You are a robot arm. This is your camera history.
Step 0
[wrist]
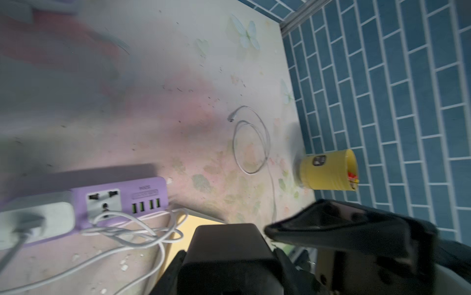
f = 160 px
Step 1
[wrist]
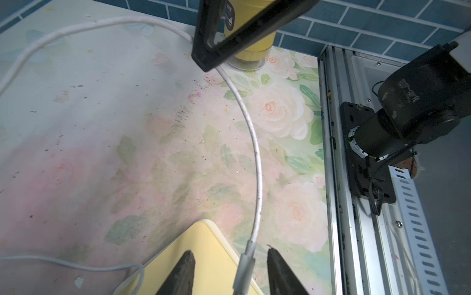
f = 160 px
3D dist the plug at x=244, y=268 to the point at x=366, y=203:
11 inches.
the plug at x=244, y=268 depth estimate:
4 inches.
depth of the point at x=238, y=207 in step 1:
10 inches.
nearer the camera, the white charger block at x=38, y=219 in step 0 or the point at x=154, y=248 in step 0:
The white charger block at x=38, y=219 in step 0.
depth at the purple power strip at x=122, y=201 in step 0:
9 inches.
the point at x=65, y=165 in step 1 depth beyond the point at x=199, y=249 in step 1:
2 inches.
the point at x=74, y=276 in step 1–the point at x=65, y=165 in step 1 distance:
6 inches.
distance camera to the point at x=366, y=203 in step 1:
10 inches.
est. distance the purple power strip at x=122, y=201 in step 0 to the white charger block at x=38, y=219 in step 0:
3 inches.
